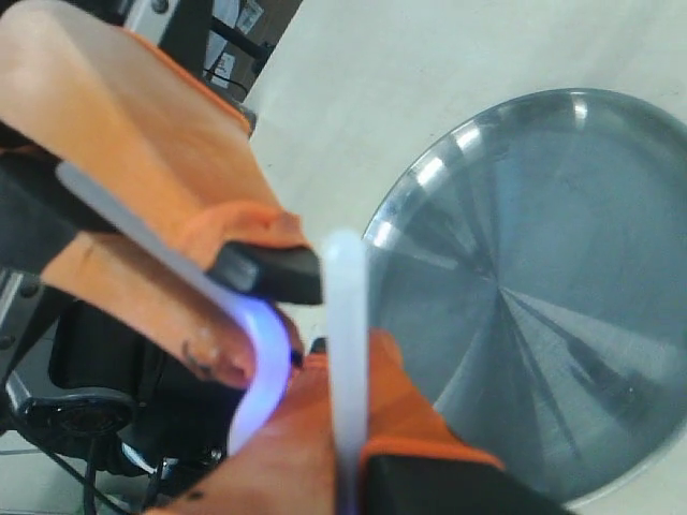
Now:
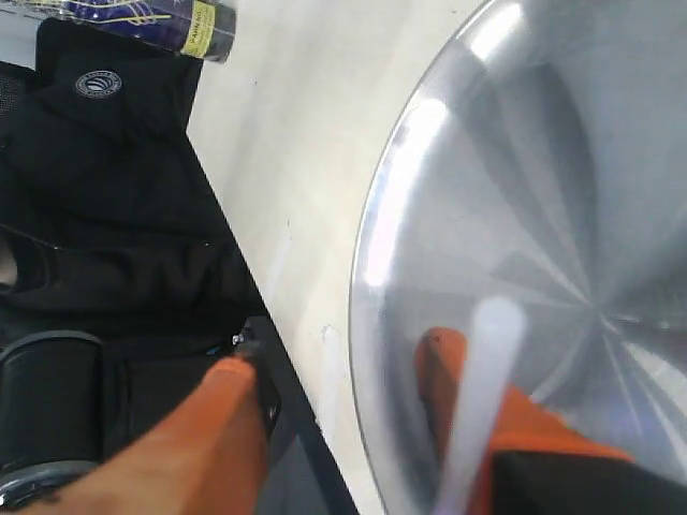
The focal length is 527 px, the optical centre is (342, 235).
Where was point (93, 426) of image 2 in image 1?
[142, 363]
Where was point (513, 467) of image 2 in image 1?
on the gripper
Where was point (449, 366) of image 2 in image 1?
on the gripper
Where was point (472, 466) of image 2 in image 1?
on the gripper
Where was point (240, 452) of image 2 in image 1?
on the gripper
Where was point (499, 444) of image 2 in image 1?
on the gripper
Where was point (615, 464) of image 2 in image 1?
on the gripper
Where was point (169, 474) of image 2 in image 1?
on the gripper
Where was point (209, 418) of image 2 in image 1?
on the gripper
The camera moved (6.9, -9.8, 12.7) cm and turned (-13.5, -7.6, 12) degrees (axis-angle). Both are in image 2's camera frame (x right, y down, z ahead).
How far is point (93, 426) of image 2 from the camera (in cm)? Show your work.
Same point in image 1: (142, 363)
Lens distortion: small
Corrected for the turn = (142, 363) rotated by (13.5, 7.6, -12) degrees = (240, 264)
Disparity in y = 264 − 426 = -162 px
Pixels from centre = 264 − 235 = 29 px
Depth = (focal length × move down − pixels from centre × move ahead) ÷ disparity = (527 × (-9.8) − 29 × 12.7) ÷ (-162) = (-5164.6 − 368.3) ÷ (-162) = -5532.9 ÷ (-162) = 34.2 cm
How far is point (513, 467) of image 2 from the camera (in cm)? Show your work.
Same point in image 1: it moves with the camera, so can't triangulate
Estimated depth ≈ 7.5 cm
